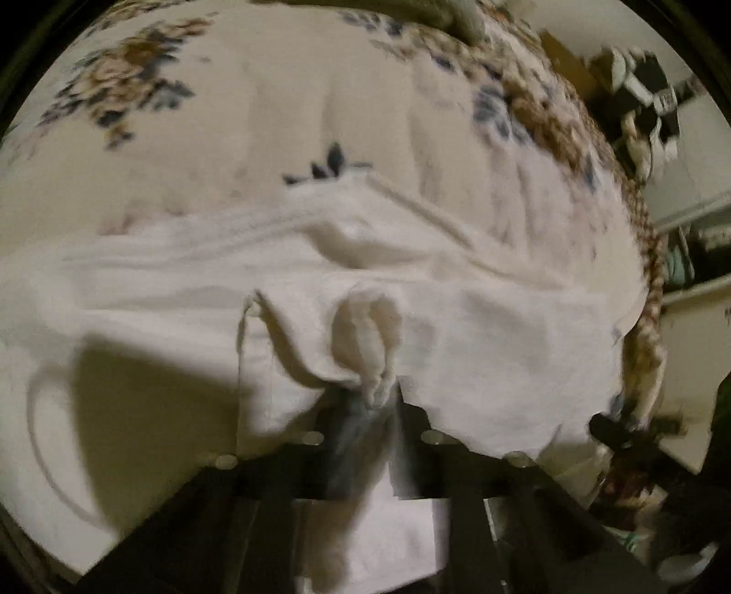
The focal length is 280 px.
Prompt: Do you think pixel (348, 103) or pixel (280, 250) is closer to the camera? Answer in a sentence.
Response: In the depth comparison of pixel (348, 103) and pixel (280, 250), the closer one is pixel (280, 250).

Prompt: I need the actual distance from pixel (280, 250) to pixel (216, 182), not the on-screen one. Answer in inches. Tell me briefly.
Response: Between pixel (280, 250) and pixel (216, 182), the distance is 2.0 in.

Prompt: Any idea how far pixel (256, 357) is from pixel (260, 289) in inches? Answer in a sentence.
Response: A straight line from pixel (256, 357) to pixel (260, 289) would be 1.2 in long.

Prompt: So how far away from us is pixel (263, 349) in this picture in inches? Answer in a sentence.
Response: Relative to the camera, pixel (263, 349) sits at a depth of 4.5 in.

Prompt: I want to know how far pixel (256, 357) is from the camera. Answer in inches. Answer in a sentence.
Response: Relative to the camera, pixel (256, 357) sits at a depth of 4.4 in.

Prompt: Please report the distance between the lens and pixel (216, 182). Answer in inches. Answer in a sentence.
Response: As far as I can tell, pixel (216, 182) is 4.6 in from the camera.

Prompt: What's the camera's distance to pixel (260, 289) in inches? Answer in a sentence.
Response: From where the picture was taken, pixel (260, 289) is about 4.6 in away.

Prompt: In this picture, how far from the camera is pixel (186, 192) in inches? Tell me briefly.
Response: In camera coordinates, pixel (186, 192) has a depth of 4.4 in.

